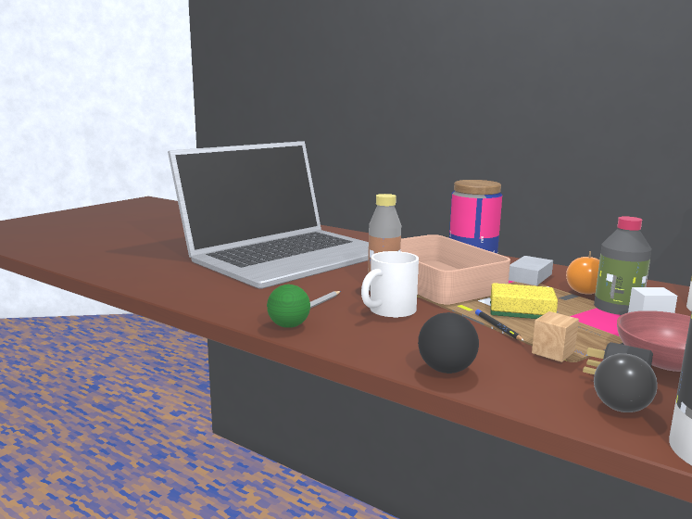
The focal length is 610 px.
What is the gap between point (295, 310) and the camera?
0.767 m

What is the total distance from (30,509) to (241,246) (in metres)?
1.183

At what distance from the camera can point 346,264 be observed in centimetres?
106.6

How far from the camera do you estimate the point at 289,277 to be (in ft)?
3.215

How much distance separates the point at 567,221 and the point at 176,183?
0.789 metres

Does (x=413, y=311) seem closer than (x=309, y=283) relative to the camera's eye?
Yes

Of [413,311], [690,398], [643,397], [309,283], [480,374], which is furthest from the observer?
[309,283]

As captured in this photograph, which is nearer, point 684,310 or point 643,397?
point 643,397

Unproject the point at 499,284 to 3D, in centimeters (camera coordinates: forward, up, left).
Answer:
(87.3, -3.7, -22.1)

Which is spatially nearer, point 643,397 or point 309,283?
point 643,397

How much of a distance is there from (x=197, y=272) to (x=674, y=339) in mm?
718

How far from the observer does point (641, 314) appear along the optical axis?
75.4 centimetres

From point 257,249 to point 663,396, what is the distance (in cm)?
71.5

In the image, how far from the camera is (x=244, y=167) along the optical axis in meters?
1.169

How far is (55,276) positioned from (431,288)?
2.062 ft

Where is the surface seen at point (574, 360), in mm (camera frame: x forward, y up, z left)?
(705, -117, -266)

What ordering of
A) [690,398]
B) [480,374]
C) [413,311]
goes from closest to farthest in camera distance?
[690,398] → [480,374] → [413,311]

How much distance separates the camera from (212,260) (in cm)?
105.1

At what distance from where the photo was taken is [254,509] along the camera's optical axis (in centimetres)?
174.5

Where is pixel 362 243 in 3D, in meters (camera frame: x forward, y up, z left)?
(1.181, 0.032, -0.032)

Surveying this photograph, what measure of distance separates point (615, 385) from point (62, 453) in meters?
1.925

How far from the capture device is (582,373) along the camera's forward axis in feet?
2.229

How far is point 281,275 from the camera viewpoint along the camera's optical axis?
0.974 m
